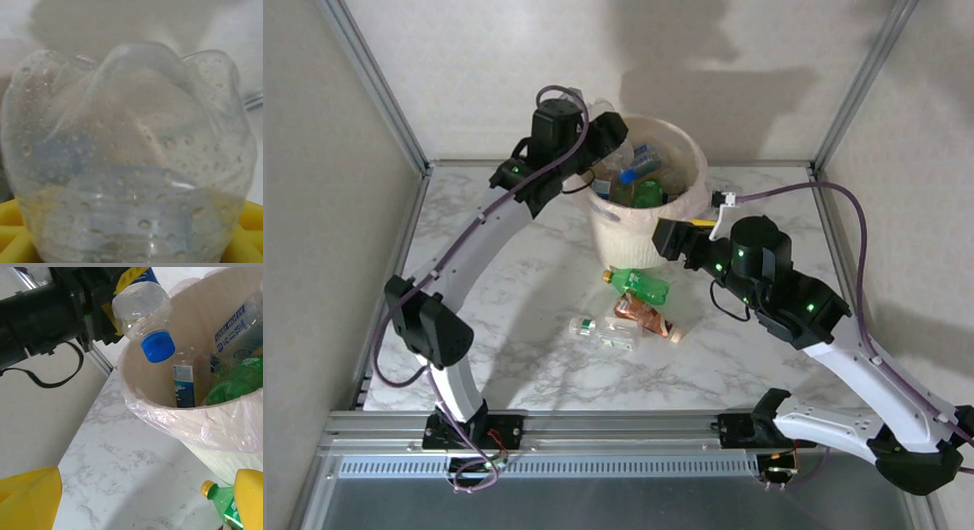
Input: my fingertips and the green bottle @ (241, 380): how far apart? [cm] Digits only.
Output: 22.3
